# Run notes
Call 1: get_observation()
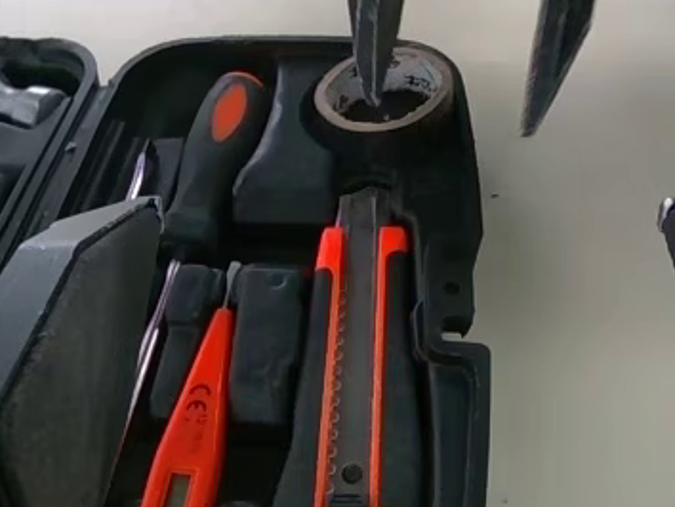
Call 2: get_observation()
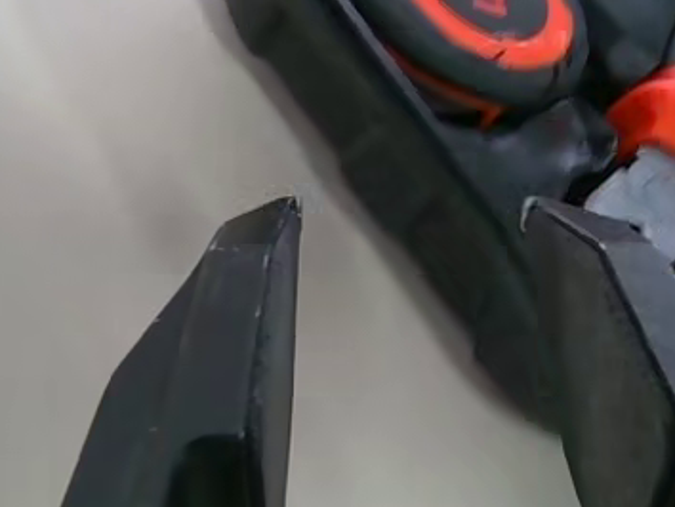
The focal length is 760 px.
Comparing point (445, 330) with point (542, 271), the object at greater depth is point (445, 330).
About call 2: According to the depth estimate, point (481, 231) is 14 cm from the camera.
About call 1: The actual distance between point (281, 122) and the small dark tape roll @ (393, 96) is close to 4 cm.
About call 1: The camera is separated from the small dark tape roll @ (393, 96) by 28 cm.
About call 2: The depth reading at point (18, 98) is 13 cm.
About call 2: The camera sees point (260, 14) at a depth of 15 cm.
